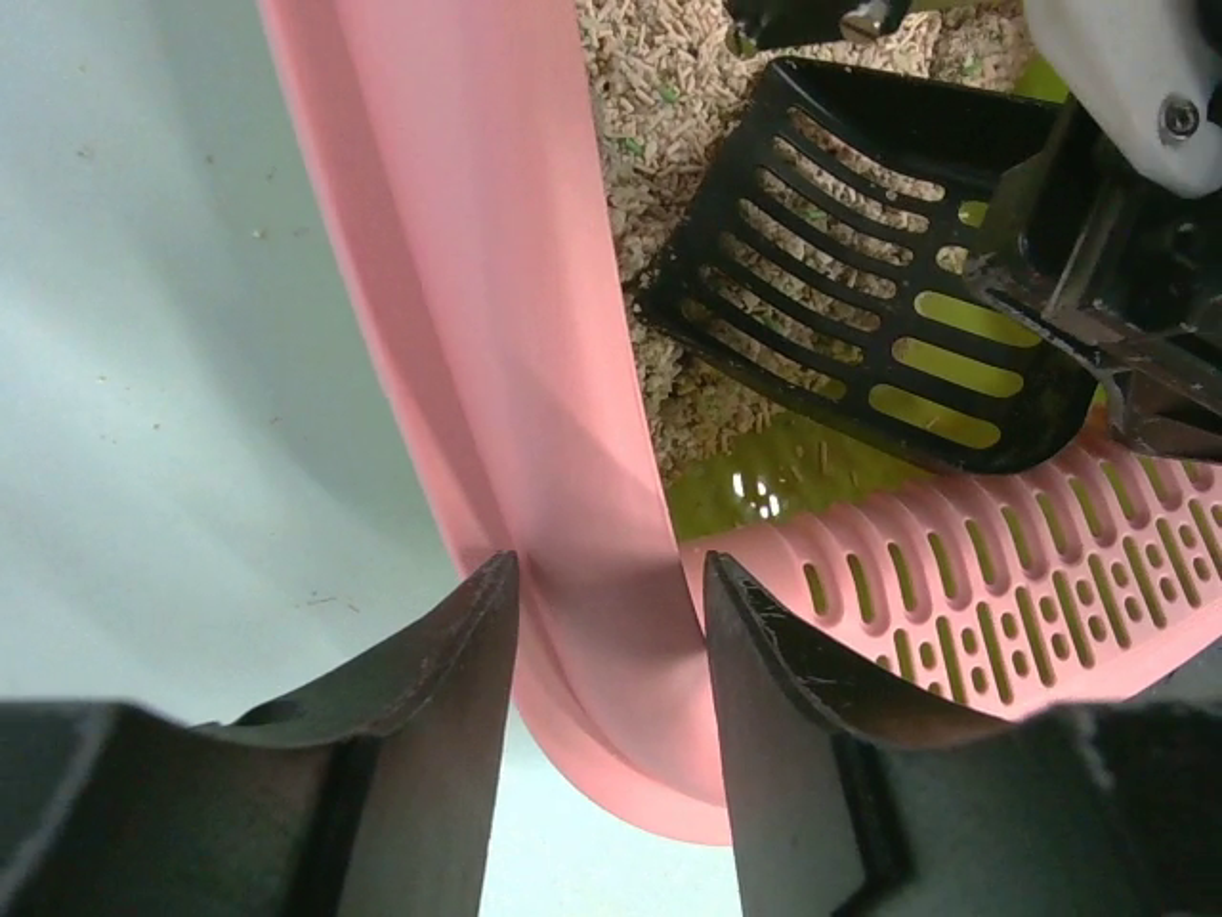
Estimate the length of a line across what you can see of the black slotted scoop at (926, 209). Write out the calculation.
Real size: about 9.9 cm
Edge pixels: (831, 426), (978, 93)
Size in pixels = sqrt((978 - 831)^2 + (426 - 93)^2) = 364 px
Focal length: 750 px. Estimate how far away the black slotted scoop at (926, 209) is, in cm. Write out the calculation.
Distance = focal length * real size / size in pixels = 750 * 9.9 / 364 = 20.4 cm
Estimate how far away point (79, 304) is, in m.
0.196
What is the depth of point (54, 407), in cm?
19.6
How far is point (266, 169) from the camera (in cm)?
20.8
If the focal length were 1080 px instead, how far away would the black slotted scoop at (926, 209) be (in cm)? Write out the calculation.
Distance = focal length * real size / size in pixels = 1080 * 9.9 / 364 = 29.4 cm
